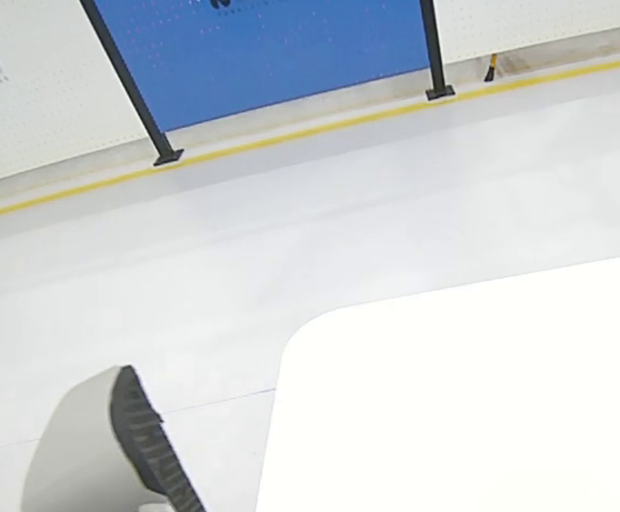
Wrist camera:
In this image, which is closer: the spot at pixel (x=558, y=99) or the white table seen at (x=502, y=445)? white table seen at (x=502, y=445)
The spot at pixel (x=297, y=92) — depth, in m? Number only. 2.890
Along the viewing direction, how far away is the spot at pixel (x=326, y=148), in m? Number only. 2.644
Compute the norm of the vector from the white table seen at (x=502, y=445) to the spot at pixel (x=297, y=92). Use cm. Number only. 274.5
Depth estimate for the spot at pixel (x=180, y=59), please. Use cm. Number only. 283.5
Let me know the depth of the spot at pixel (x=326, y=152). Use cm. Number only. 260.4
